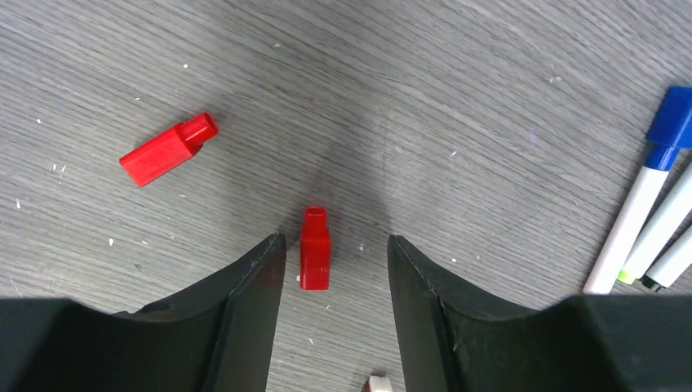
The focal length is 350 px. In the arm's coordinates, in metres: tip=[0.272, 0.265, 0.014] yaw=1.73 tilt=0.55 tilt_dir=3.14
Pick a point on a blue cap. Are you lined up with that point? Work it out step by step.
Blue cap: pixel (669, 135)
Where the gripper would land: (334, 243)
Error right in the picture: about 0.136 m
Error up in the picture: about 0.044 m
Picture right, in the arm's axes = (cos(yaw), sin(yaw)) = (cos(1.73), sin(1.73)) = (-0.159, 0.987)
Picture up, in the arm's axes = (-sin(yaw), cos(yaw)) = (-0.987, -0.159)
Move = error right * picture right + error up * picture up = 0.136 * (-0.159, 0.987) + 0.044 * (-0.987, -0.159) = (-0.065, 0.127) m
Target = tip + move = (0.272, 0.265) + (-0.065, 0.127) = (0.207, 0.392) m
Length of the move = sqrt((-0.065)^2 + 0.127^2) = 0.143 m
Lined up (within 0.02 m)? 0.143 >= 0.02, so no
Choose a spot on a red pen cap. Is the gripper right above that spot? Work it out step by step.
Red pen cap: pixel (174, 146)
Where the gripper would land: (334, 243)
Error right in the picture: about -0.056 m
Error up in the picture: about 0.044 m
Picture right, in the arm's axes = (cos(yaw), sin(yaw)) = (cos(1.73), sin(1.73)) = (-0.159, 0.987)
Picture up, in the arm's axes = (-sin(yaw), cos(yaw)) = (-0.987, -0.159)
Move = error right * picture right + error up * picture up = -0.056 * (-0.159, 0.987) + 0.044 * (-0.987, -0.159) = (-0.035, -0.062) m
Target = tip + move = (0.272, 0.265) + (-0.035, -0.062) = (0.237, 0.203) m
Length of the move = sqrt((-0.035)^2 + (-0.062)^2) = 0.071 m
Lined up (within 0.02 m)? 0.071 >= 0.02, so no
